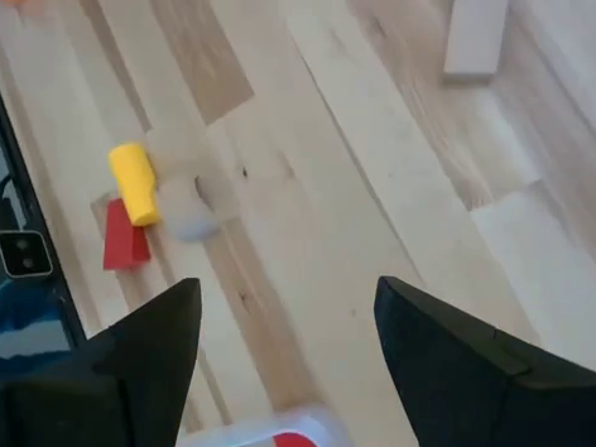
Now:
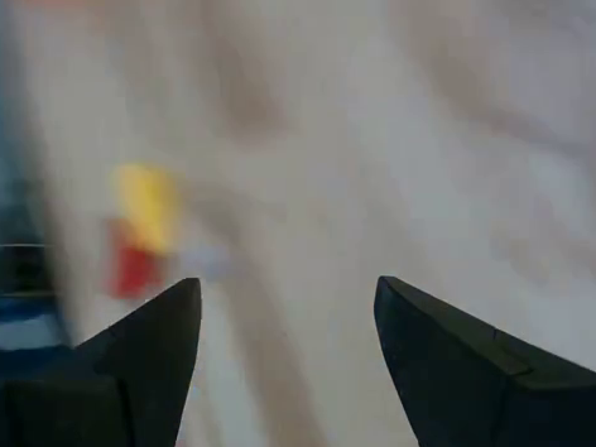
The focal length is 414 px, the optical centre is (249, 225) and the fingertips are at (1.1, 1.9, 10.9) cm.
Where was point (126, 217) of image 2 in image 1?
[119, 194]
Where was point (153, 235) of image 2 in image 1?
[145, 207]
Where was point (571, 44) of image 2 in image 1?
out of view
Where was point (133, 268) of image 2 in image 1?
[129, 242]
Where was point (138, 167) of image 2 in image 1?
[125, 147]
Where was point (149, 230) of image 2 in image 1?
[141, 203]
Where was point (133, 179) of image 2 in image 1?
[121, 158]
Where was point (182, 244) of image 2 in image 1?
[171, 213]
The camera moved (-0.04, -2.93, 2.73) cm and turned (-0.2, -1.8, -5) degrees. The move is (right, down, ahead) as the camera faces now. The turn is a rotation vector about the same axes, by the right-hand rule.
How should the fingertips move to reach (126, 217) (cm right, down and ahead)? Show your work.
Same point in image 1: (119, 194)
Lens distortion: small
Without the rotation = (119, 194) rotated by (0.2, 1.8, 5) degrees = (136, 182)
Shift in y = 182 - 217 = -35 px
Pixels from centre = 182 - 225 = -43 px
Depth = (focal length · move down - pixels from centre · move ahead) / shift = (414 · (-2.93) - (-43) · 2.73) / (-35) = (-1213.02 - (-117.39)) / (-35) = -1095.63 / (-35) = 31.3 cm
Right of the camera = (x - centre x) · depth / focal length = (126 - 249) · 31.3 / 414 = -9.3 cm
Down from the camera = (y - centre y) · depth / focal length = (217 - 225) · 31.3 / 414 = -0.6 cm
From the fingertips = (right, down, depth) - fingertips = (-9.3, -0.6, 31.3) - (1.1, 1.9, 10.9) = (-10.4, -2.5, 20.4) cm
Is that point where the fingertips would close? no
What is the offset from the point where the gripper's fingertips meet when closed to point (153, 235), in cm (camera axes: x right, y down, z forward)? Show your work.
Same point in image 1: (145, 207)
Lens distortion: small
Without the rotation = (145, 207) rotated by (0.2, 1.8, 5) degrees = (161, 197)
Shift in y = 197 - 235 = -38 px
Pixels from centre = 197 - 225 = -28 px
Depth = (focal length · move down - pixels from centre · move ahead) / shift = (414 · (-2.93) - (-28) · 2.73) / (-38) = (-1213.02 - (-76.44)) / (-38) = -1136.58 / (-38) = 29.9 cm
Right of the camera = (x - centre x) · depth / focal length = (153 - 249) · 29.9 / 414 = -6.9 cm
Down from the camera = (y - centre y) · depth / focal length = (235 - 225) · 29.9 / 414 = 0.7 cm
From the fingertips = (right, down, depth) - fingertips = (-6.9, 0.7, 29.9) - (1.1, 1.9, 10.9) = (-8.0, -1.2, 19.0) cm
Is that point where the fingertips would close? no
